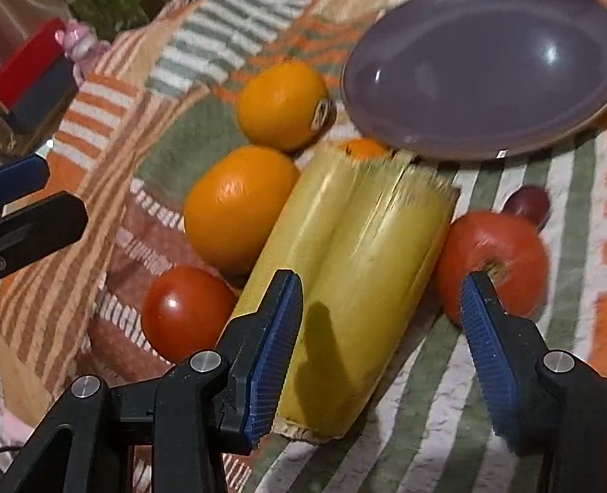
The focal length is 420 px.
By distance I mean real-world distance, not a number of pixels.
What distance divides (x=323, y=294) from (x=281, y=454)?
6.8 cm

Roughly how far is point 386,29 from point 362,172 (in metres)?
0.185

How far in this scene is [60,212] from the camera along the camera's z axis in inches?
5.15

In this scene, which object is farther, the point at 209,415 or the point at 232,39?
the point at 232,39

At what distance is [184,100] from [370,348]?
10.27 inches

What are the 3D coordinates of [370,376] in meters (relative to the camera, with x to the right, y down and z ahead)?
(0.022, 0.046, 0.141)

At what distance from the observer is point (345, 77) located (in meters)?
0.269

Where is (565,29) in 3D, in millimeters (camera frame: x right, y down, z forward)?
(168, -138, 204)

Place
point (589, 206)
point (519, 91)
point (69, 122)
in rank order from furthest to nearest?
1. point (69, 122)
2. point (519, 91)
3. point (589, 206)

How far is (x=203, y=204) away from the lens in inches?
7.76

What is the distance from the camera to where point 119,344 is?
0.228 meters

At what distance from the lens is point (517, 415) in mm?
68

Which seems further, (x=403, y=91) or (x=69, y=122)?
(x=69, y=122)

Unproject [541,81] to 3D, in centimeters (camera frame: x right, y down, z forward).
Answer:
(13.8, -9.5, 20.1)

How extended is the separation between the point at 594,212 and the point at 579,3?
16.8cm

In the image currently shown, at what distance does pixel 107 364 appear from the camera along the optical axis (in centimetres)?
22.0

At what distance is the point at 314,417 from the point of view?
0.452 feet

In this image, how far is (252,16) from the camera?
40.3cm

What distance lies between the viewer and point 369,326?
0.459ft

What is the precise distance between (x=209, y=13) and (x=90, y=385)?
1.391 feet

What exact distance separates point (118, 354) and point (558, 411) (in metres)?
0.225

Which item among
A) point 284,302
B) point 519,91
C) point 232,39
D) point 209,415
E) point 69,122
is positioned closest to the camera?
point 209,415
